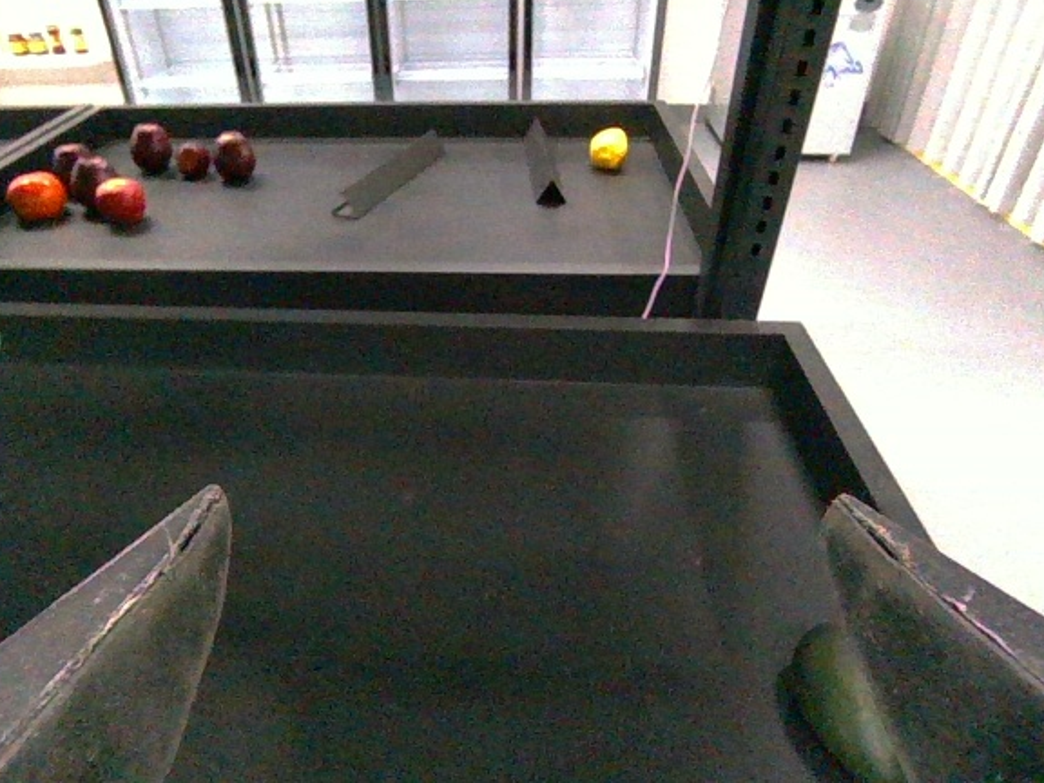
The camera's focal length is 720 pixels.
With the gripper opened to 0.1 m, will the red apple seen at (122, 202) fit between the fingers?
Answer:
yep
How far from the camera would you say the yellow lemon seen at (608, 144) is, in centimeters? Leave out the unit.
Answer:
128.9
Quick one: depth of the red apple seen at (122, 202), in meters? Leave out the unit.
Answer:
1.148
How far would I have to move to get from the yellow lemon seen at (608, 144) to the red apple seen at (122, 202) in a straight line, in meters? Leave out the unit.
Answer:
0.826
